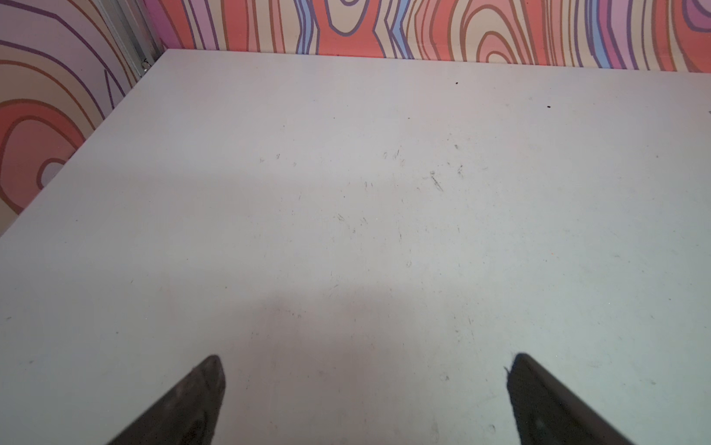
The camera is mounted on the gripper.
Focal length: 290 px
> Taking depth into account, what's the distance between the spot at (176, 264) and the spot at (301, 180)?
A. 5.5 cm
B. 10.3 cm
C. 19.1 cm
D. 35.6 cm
B
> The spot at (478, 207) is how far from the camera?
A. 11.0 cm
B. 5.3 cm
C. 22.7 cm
C
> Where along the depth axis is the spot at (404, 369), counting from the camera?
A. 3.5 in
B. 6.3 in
B
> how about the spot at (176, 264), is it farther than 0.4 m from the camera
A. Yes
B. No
B
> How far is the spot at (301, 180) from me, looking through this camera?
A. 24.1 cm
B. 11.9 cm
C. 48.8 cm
A
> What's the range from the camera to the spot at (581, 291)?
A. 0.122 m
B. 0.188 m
B
